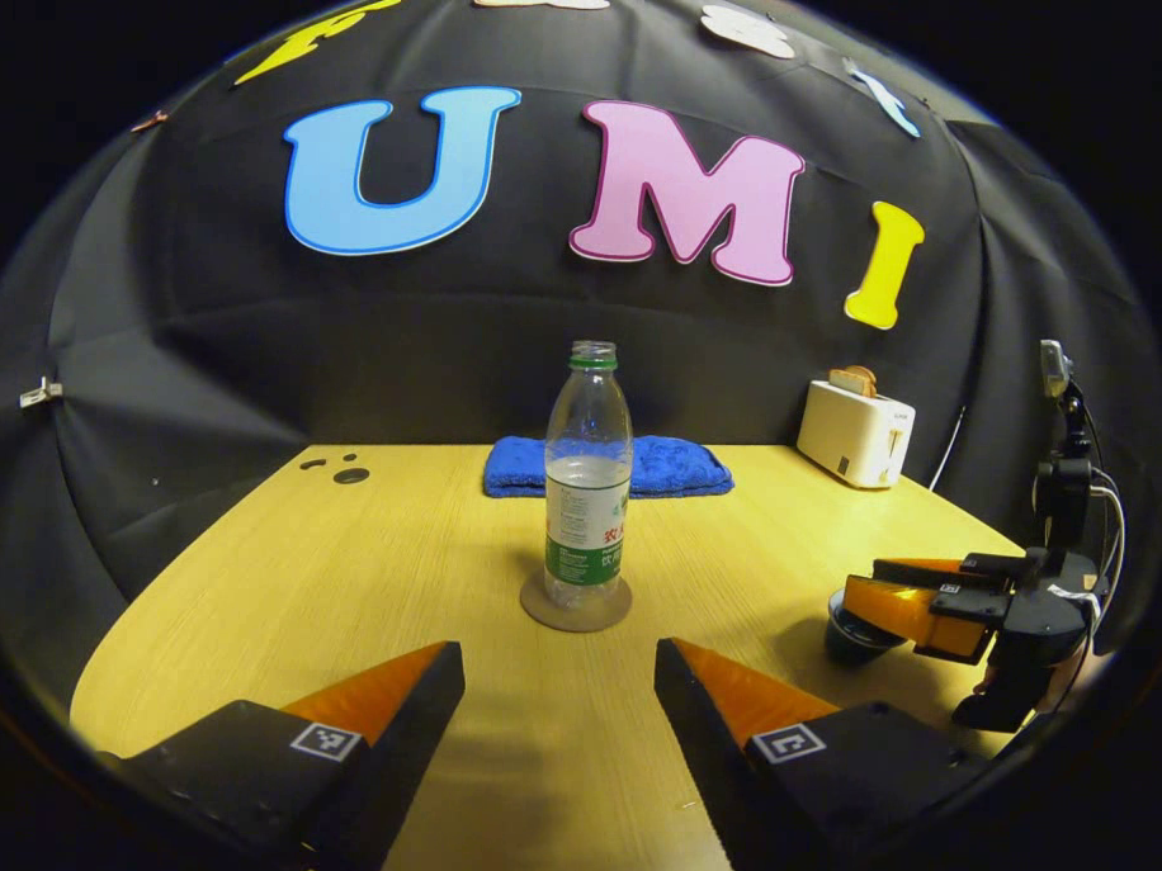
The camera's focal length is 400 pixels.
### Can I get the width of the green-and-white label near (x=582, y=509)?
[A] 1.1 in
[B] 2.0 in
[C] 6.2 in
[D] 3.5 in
B

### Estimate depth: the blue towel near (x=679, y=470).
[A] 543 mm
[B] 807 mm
A

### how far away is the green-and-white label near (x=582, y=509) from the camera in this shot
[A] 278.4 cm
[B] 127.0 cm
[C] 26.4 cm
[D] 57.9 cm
C

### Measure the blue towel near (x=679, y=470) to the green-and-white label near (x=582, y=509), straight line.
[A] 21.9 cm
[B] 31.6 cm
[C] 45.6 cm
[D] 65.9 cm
B

